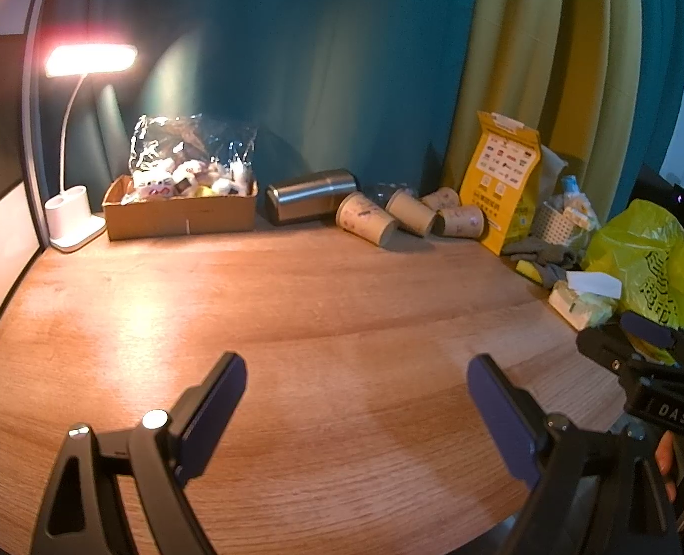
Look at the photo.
The spot at pixel x=291, y=364 — depth? Measure in centimeters. 28.9
Along the viewing direction, how far away is the spot at pixel x=256, y=515? Measure in centimeters. 16.3
How far does the spot at pixel x=119, y=224 lie from the point of view of this shot? Measure in centimeters. 38.1
Is it the case that the spot at pixel x=455, y=371 is closer to the camera than the spot at pixel x=536, y=198? Answer yes or no. Yes.
Estimate the camera's range to the spot at pixel x=270, y=96. Measure in centimeters. 46.6
So how far away from us is the spot at pixel x=258, y=136 in this picture? Measure in centimeters. 51.4
